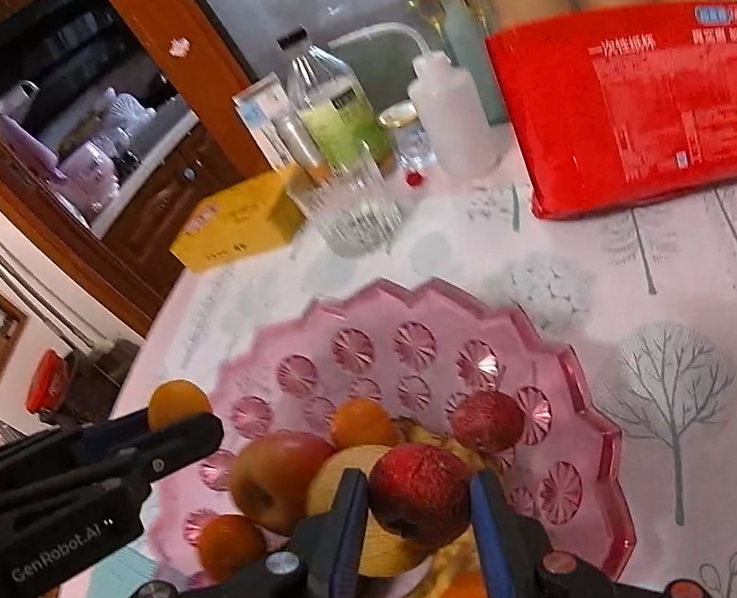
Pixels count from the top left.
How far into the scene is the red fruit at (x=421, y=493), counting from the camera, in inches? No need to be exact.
Approximately 4 in
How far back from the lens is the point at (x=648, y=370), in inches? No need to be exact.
Approximately 9 in
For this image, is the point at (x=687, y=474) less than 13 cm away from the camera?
Nope
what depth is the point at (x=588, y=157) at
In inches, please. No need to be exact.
Approximately 11 in
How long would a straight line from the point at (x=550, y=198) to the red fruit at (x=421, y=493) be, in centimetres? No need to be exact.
Approximately 27 cm
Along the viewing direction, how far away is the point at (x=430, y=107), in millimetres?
Approximately 376 mm
